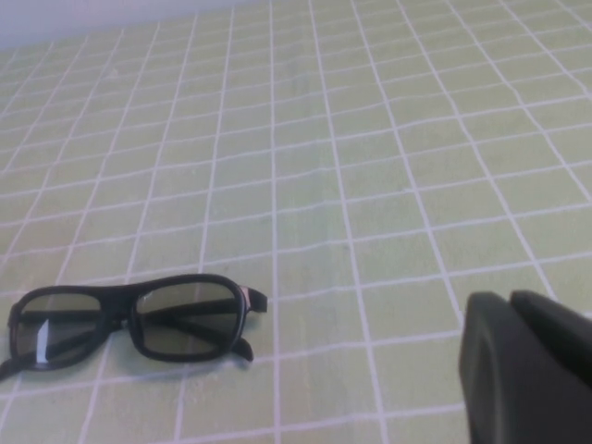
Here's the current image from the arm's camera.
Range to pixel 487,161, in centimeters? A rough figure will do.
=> I'd estimate 41 centimeters.
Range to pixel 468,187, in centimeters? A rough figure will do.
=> I'd estimate 39 centimeters.
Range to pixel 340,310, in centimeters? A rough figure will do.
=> I'd estimate 33 centimeters.
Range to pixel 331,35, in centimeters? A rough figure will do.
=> I'd estimate 64 centimeters.
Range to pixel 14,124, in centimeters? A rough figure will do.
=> I'd estimate 61 centimeters.
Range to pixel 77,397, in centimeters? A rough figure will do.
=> I'd estimate 31 centimeters.
